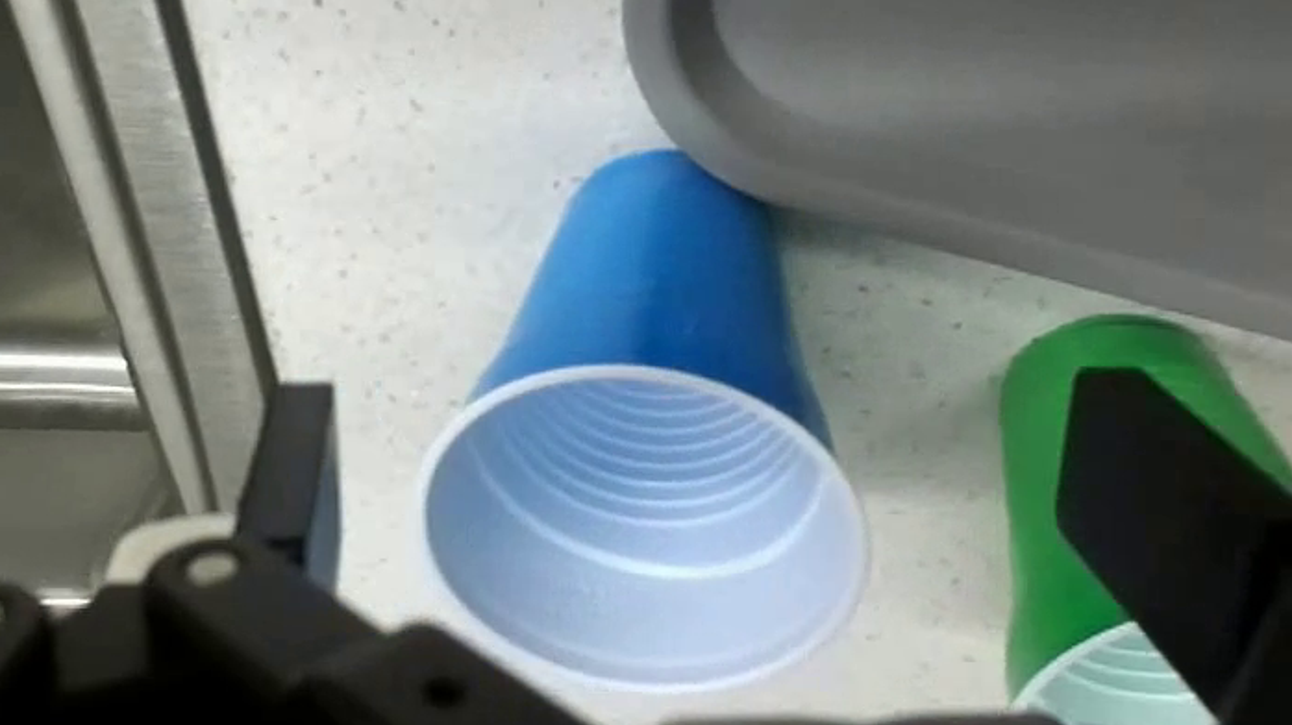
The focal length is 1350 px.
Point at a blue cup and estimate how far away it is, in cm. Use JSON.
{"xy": [645, 516], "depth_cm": 32.6}
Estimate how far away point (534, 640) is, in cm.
30.3
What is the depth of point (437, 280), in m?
0.394
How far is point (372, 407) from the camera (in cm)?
42.8
